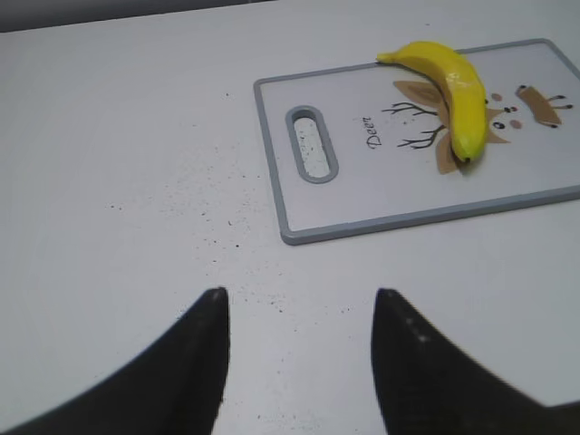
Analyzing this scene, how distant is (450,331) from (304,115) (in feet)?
0.786

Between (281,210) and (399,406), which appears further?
(281,210)

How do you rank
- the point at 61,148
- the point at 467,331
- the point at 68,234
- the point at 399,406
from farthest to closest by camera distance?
the point at 61,148
the point at 68,234
the point at 467,331
the point at 399,406

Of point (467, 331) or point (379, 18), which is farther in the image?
point (379, 18)

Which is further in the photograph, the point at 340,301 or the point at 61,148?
the point at 61,148

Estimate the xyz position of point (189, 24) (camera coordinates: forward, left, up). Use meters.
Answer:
(0.547, 0.126, 0.221)

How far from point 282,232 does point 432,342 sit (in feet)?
0.878

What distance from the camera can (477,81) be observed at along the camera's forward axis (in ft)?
1.339

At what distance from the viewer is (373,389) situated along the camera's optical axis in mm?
288

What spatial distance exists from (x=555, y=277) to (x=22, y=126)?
0.497 metres

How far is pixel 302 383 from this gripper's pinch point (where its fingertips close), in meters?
0.191

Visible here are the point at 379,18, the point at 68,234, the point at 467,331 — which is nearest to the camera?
the point at 467,331

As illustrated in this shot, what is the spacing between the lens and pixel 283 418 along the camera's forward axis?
0.280 metres

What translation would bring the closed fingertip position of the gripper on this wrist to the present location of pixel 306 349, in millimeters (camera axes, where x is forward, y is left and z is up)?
(185, -7, -66)

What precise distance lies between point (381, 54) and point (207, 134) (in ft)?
0.673

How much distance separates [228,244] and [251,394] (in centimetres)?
11.7

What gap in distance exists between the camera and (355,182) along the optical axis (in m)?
0.385

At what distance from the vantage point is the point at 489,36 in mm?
507

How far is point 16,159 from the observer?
422mm

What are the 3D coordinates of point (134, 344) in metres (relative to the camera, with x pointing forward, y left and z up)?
(0.312, 0.110, -0.097)

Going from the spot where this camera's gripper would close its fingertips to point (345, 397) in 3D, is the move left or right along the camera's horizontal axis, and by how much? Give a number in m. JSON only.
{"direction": "right", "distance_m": 0.031}

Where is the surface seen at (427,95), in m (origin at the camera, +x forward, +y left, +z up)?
(0.445, -0.133, 0.109)

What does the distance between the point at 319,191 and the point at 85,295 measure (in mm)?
200

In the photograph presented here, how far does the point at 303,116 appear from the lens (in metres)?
0.439

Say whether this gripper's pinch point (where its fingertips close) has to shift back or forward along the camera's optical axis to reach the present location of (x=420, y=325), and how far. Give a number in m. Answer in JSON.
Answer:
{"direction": "back", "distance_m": 0.024}

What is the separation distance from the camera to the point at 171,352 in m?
0.085

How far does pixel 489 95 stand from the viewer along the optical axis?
439mm
